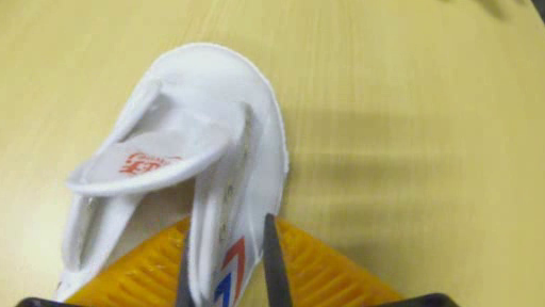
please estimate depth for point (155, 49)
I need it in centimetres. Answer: 21.9 cm
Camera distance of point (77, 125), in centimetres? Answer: 18.6 cm
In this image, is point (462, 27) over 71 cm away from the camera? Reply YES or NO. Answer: NO
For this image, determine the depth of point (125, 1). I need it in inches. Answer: 9.1 in
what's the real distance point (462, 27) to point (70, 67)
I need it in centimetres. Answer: 36.5 cm
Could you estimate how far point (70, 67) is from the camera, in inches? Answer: 7.8 in
